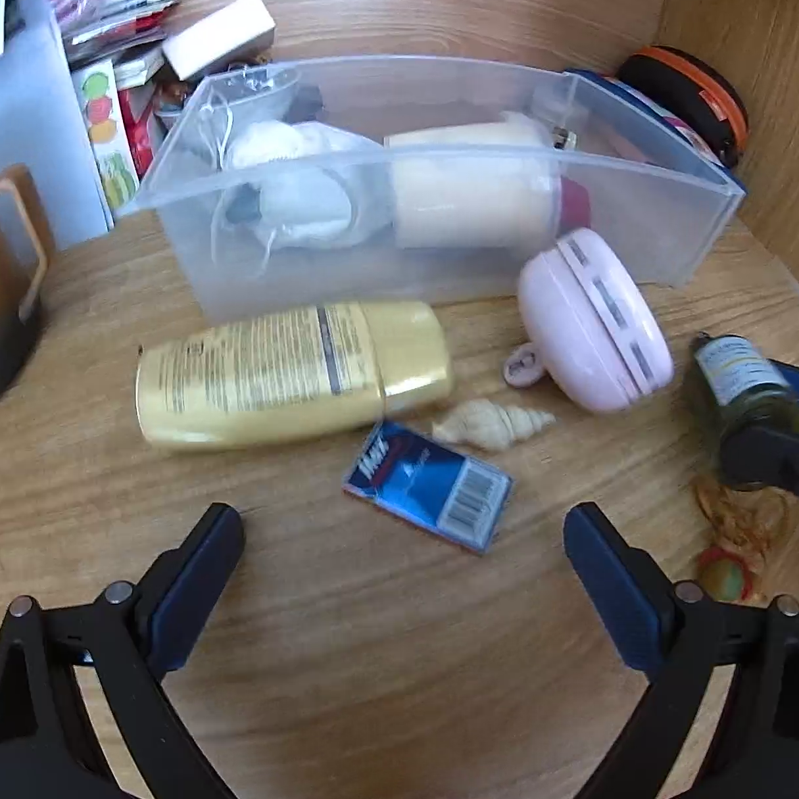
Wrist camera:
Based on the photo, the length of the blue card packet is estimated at 0.047 metres.
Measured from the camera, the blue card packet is 0.117 metres away.
